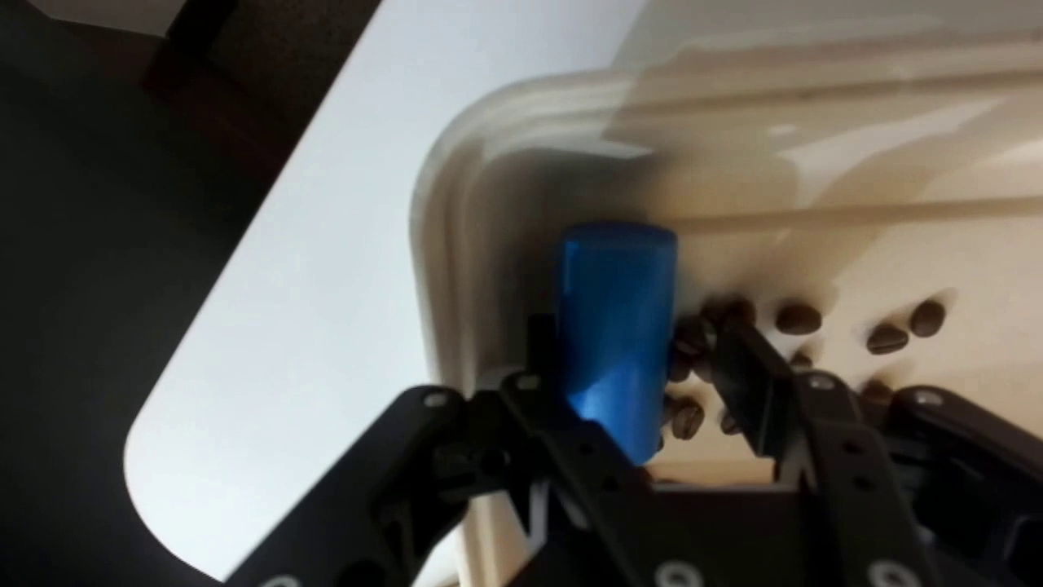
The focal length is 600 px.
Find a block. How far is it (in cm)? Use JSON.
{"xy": [617, 310], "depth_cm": 14.3}
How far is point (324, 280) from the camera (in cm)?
17.7
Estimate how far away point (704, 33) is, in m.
0.15
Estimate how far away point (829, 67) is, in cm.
14.8
